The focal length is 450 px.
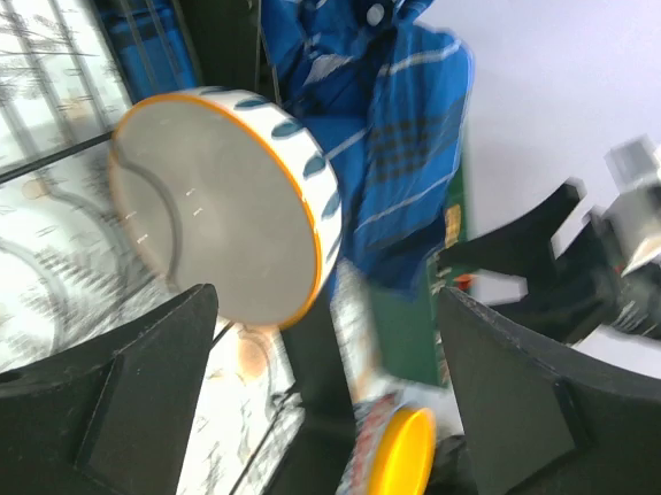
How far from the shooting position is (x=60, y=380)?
0.072 metres

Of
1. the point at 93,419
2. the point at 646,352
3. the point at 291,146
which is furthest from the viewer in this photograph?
the point at 646,352

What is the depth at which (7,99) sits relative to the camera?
0.179 meters

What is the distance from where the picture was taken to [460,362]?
12.6cm

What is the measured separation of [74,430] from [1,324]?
143 mm

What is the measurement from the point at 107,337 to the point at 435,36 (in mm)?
221

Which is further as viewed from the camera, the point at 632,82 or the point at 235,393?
the point at 632,82

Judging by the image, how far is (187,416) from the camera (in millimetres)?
124

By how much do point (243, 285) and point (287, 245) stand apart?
0.107ft

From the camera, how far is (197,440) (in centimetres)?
28.0

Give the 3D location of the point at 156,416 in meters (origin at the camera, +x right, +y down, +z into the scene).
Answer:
(-0.039, 0.038, 0.102)

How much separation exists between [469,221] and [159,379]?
2.031 feet

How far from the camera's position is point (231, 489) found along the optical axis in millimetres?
311

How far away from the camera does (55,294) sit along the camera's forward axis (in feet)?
0.652

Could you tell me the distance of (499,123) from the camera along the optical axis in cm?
58.7

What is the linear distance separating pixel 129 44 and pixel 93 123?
4.4cm

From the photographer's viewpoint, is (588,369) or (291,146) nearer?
(588,369)

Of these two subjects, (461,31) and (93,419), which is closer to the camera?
(93,419)

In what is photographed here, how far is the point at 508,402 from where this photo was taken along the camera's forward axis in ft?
0.302

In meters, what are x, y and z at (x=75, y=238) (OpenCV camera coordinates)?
(-0.118, -0.004, 0.206)

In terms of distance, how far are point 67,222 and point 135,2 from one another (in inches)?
4.36

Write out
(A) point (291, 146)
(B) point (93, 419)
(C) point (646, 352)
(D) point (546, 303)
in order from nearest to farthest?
1. (B) point (93, 419)
2. (A) point (291, 146)
3. (D) point (546, 303)
4. (C) point (646, 352)

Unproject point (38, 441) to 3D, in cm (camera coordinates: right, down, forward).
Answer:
(-4.0, 2.7, 6.1)
